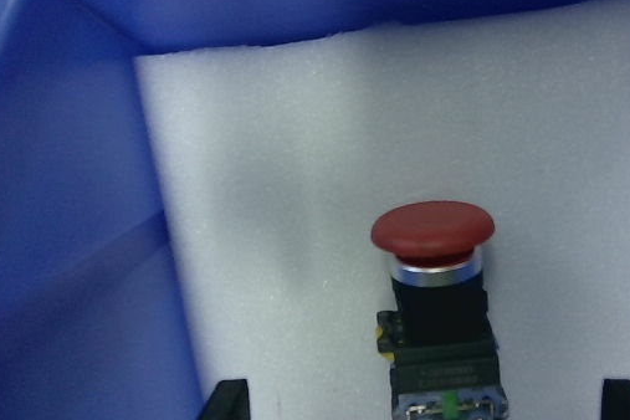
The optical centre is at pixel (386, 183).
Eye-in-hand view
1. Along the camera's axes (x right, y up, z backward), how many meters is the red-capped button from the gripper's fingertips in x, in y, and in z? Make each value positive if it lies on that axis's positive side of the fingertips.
(0.000, 0.043, -0.008)
